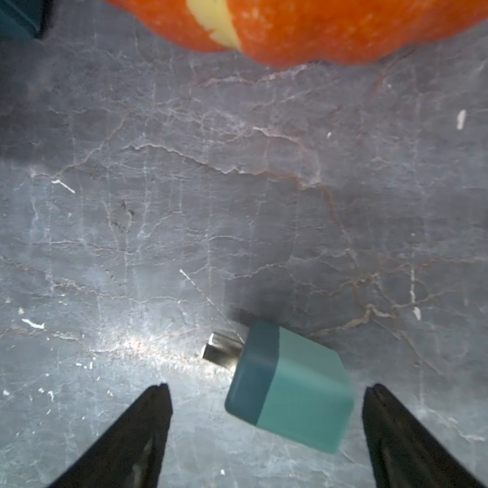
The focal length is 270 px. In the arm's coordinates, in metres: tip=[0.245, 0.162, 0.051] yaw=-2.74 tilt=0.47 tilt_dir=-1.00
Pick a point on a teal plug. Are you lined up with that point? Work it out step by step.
Teal plug: pixel (288, 389)
Where the gripper would land: (269, 391)
Offset right in the image: about 0.007 m
Offset up in the image: about 0.001 m
Image right, in the arm's axes = (cos(yaw), sin(yaw)) = (cos(-2.74), sin(-2.74)) = (-0.920, -0.391)
Image up, in the arm's axes = (-sin(yaw), cos(yaw)) = (0.391, -0.920)
Move = offset right * image right + offset up * image up = 0.007 * (-0.920, -0.391) + 0.001 * (0.391, -0.920) = (-0.006, -0.004) m
New position = tip + move = (0.245, 0.162) + (-0.006, -0.004) = (0.239, 0.158) m
Distance to move = sqrt((-0.006)^2 + (-0.004)^2) = 0.007 m
Lined up (within 0.02 m)? 0.007 < 0.02, so yes
